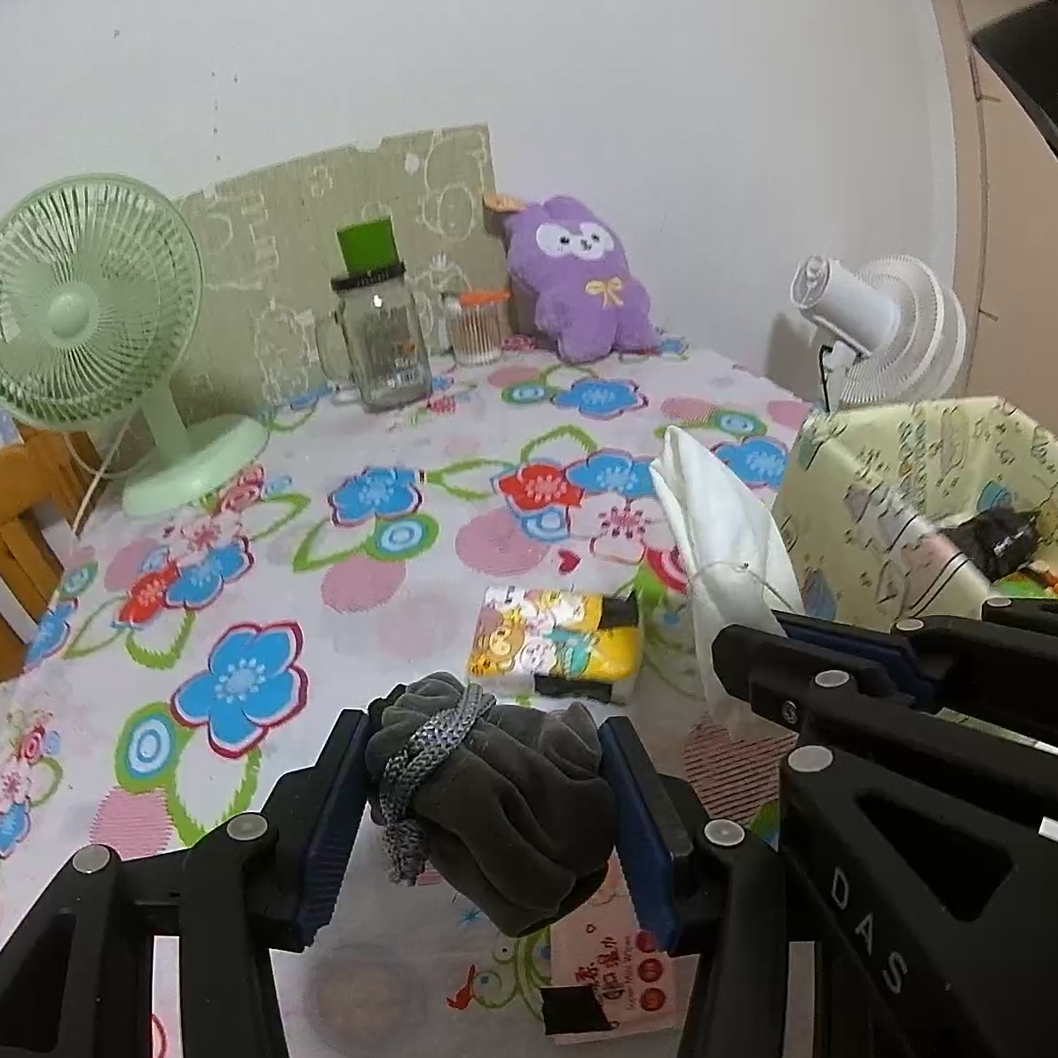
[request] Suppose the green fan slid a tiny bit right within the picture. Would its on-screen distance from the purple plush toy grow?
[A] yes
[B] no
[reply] B
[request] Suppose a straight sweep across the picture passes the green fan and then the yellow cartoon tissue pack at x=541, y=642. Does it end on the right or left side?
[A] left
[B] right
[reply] B
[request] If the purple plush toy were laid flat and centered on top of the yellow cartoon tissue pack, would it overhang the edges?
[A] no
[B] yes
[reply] B
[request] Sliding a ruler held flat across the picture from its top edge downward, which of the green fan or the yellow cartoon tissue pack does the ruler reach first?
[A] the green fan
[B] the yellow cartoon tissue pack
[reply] A
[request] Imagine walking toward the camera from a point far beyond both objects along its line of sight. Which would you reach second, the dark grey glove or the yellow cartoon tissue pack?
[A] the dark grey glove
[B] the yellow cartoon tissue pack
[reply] A
